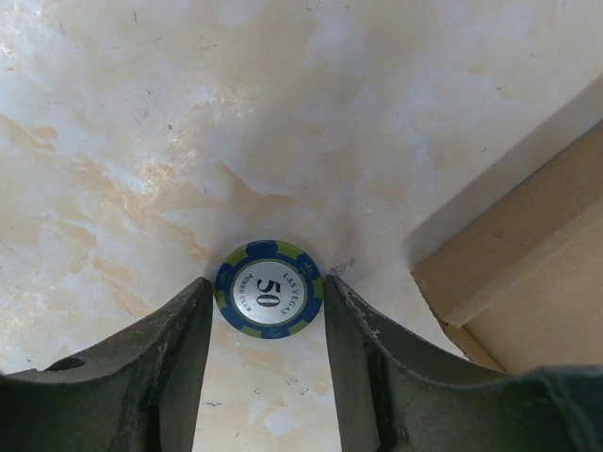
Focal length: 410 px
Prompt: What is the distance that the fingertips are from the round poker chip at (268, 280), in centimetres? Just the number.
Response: 0.4

